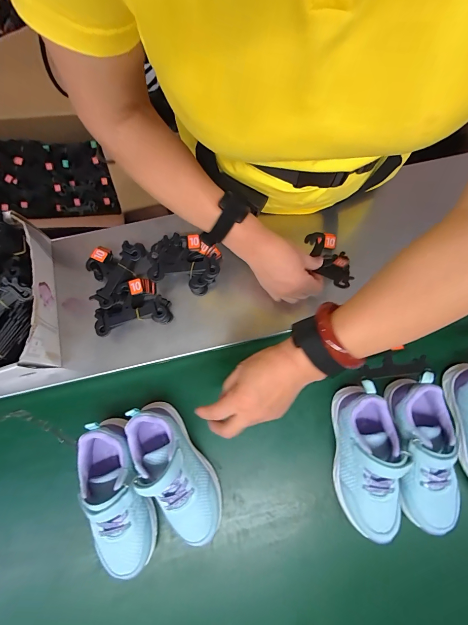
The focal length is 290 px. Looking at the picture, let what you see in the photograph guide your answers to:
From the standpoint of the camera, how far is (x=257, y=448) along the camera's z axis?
0.443 metres

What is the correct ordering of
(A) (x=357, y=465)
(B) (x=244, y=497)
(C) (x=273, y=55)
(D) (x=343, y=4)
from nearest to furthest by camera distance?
(D) (x=343, y=4) → (C) (x=273, y=55) → (A) (x=357, y=465) → (B) (x=244, y=497)

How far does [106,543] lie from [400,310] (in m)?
0.436

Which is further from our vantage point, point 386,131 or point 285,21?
point 386,131

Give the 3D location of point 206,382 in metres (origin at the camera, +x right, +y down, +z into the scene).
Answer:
(-0.044, 0.111, 0.460)

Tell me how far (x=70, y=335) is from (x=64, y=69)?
1.146 ft

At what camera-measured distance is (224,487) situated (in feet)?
1.376

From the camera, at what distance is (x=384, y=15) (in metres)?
0.147

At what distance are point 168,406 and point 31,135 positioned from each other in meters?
1.031

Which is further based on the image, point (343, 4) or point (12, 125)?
point (12, 125)

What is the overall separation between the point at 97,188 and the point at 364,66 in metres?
0.976

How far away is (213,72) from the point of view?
18.2 centimetres

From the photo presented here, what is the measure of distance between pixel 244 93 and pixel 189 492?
0.420m

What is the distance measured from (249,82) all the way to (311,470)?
46.0cm

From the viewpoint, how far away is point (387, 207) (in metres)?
0.541

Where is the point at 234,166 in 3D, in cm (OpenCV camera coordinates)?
(0.1, -18.1, 36.0)

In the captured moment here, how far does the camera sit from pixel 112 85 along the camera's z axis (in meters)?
0.259

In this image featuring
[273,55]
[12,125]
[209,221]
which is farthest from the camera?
[12,125]

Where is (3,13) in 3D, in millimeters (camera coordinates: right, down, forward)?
(-849, -1097, 1069)

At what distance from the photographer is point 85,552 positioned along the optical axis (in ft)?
1.347

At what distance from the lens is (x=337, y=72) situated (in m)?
0.168

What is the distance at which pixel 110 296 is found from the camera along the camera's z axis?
43.0 cm

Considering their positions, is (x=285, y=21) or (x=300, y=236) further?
(x=300, y=236)
